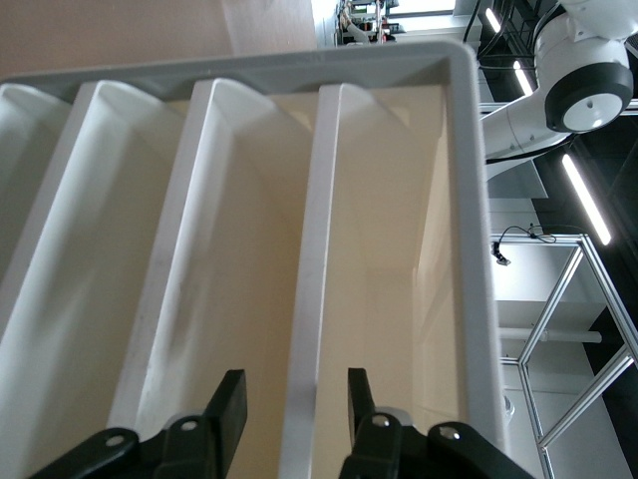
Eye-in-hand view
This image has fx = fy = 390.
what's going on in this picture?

two black gripper fingers are in front of an empty pale bin with a grey rim and upright dividers, with a white robot arm and a metal frame off to the right.

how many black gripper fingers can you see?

two

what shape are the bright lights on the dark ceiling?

long, thin and straight, like tubes

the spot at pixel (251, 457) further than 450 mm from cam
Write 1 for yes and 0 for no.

0

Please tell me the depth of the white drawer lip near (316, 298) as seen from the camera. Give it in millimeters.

About 159 mm

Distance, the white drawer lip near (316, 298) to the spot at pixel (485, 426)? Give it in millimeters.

About 75 mm

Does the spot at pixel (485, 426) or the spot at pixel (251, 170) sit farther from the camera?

The spot at pixel (251, 170)

